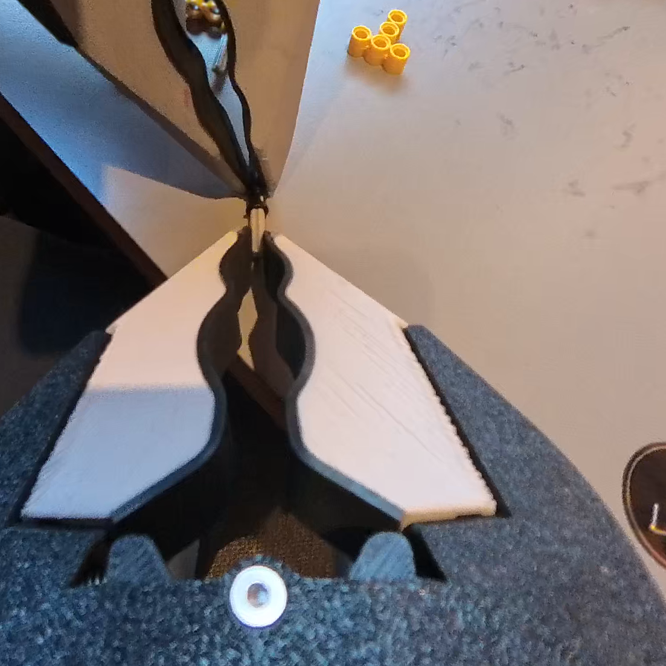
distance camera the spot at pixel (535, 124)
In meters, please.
0.190m

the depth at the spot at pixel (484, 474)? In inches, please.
3.0in

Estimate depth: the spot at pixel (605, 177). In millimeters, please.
189mm

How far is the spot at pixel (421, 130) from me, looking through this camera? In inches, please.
7.0in

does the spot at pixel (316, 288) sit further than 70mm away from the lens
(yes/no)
yes

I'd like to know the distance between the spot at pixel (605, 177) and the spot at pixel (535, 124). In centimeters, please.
3.1cm

